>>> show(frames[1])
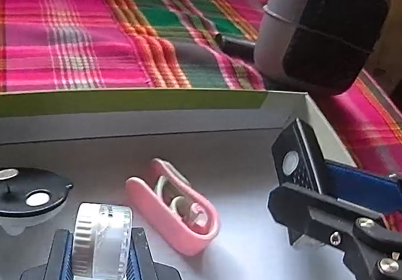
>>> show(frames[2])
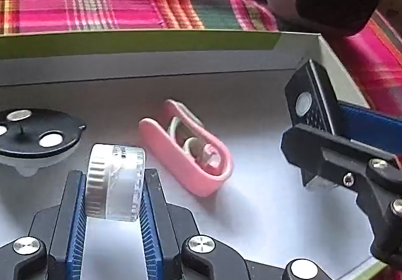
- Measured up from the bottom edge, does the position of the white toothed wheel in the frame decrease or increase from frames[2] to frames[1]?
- decrease
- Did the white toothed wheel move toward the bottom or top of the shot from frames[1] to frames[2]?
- top
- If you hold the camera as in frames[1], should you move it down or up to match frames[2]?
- down
